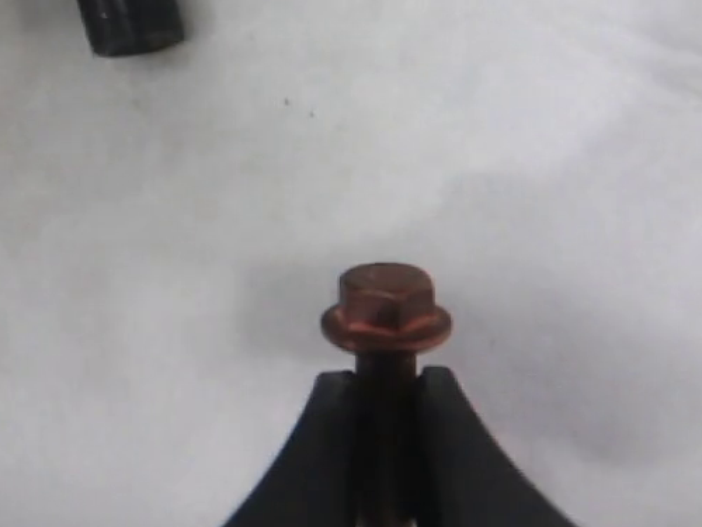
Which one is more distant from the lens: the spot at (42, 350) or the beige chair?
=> I don't see any beige chair in this image.
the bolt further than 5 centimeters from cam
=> yes
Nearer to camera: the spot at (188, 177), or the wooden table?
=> I don't see the wooden table anywhere in the frame.
